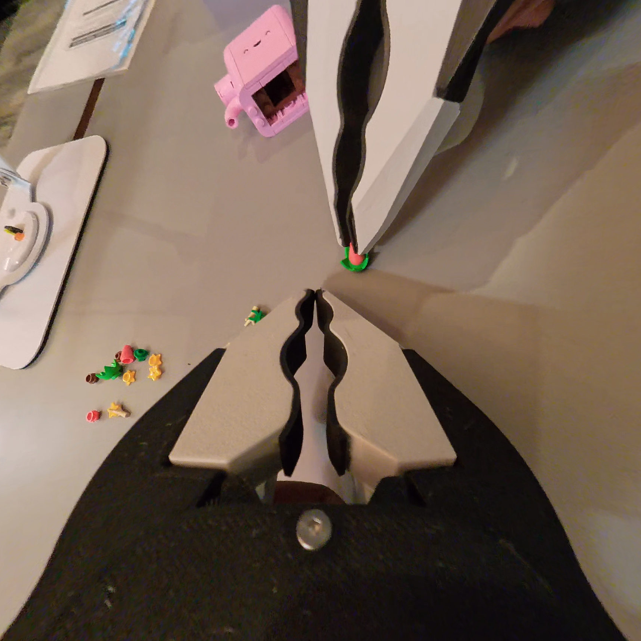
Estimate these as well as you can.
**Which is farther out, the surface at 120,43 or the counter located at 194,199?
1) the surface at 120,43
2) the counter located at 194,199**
1

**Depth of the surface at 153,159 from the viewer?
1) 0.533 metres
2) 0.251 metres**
2

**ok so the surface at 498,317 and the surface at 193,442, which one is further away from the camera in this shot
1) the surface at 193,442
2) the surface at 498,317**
2

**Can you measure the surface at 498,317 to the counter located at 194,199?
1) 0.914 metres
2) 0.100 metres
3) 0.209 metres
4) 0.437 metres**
3

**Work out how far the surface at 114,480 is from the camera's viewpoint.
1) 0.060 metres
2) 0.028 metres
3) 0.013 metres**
1

